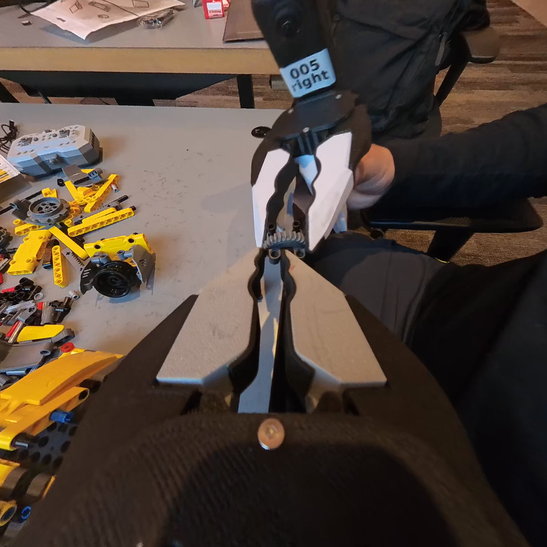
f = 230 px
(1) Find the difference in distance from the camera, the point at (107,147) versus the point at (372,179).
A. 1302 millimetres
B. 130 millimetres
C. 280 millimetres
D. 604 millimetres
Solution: B.
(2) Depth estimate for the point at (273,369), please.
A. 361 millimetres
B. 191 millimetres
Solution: B.
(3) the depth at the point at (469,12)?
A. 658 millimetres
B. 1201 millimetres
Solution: A.
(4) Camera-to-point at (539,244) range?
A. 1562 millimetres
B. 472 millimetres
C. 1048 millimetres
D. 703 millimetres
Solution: C.
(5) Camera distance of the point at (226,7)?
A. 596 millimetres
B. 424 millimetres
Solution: B.
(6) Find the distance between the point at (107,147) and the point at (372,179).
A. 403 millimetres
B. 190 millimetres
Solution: A.
